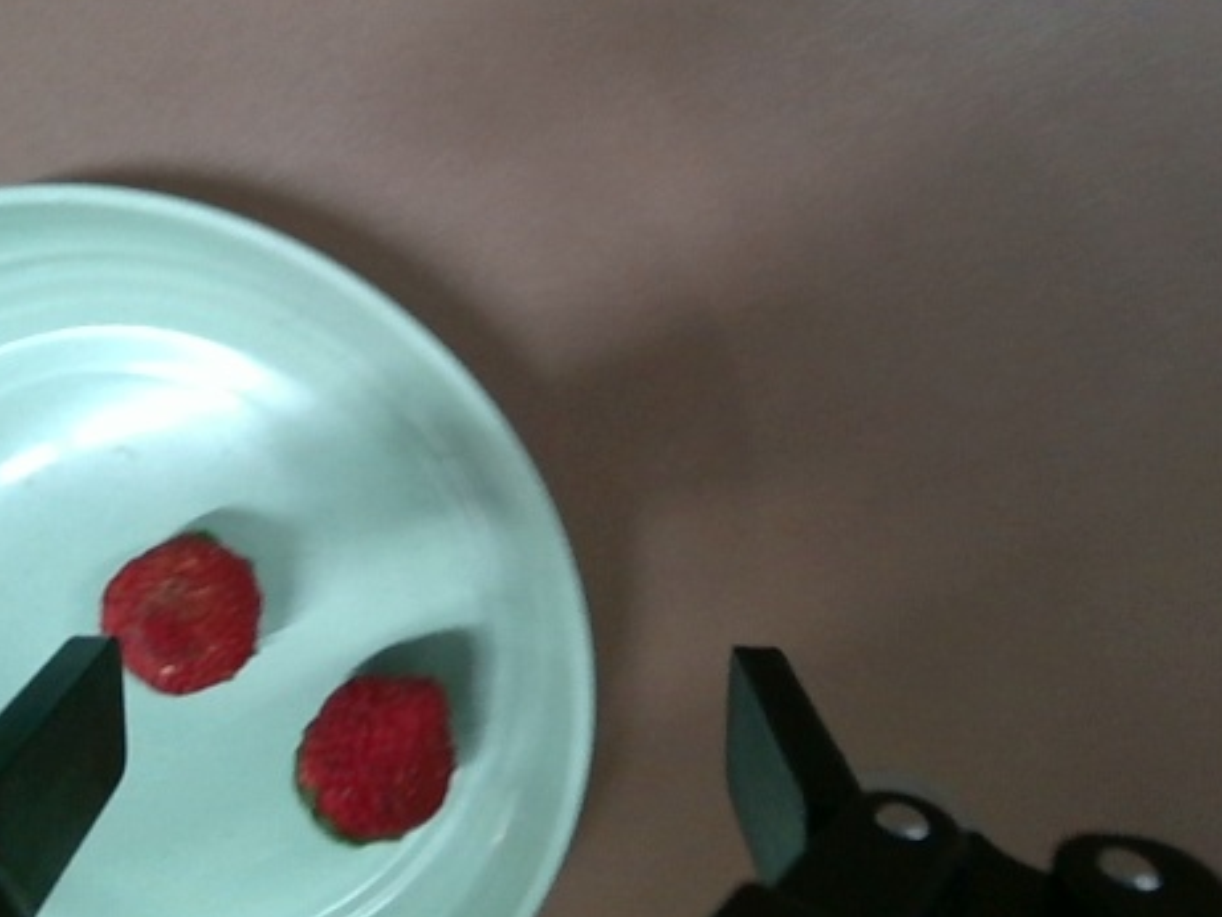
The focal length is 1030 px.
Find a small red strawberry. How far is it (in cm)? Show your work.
Pixel: (181, 608)
Opposite edges: (148, 552), (227, 678)
Apparent size = sqrt((227 - 148)**2 + (678 - 552)**2) = 149 px
Real size ~ 2.9 cm
Distance = focal length * real size / apparent size = 1030 * 2.9 / 149 = 20.0 cm
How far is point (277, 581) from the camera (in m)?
0.22
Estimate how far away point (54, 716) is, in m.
0.13
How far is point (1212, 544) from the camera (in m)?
0.21
